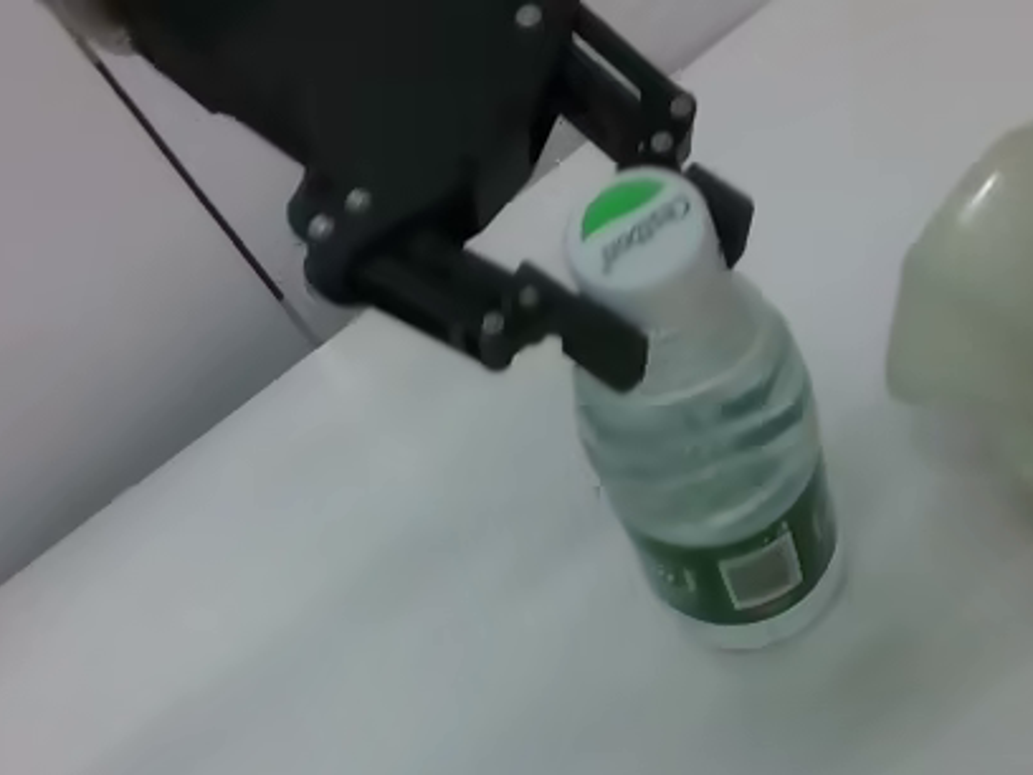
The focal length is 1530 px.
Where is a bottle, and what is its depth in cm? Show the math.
Location: (710, 467)
Opposite edges: (583, 445), (807, 371)
Apparent size = √((807 − 583)² + (445 − 371)²) = 236 px
Real size ≈ 6.0 cm
Depth = focal length × real size / apparent size = 1530 × 6.0 / 236 = 38.9 cm
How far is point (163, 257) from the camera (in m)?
0.822
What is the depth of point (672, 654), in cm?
49.0
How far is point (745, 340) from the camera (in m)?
0.369
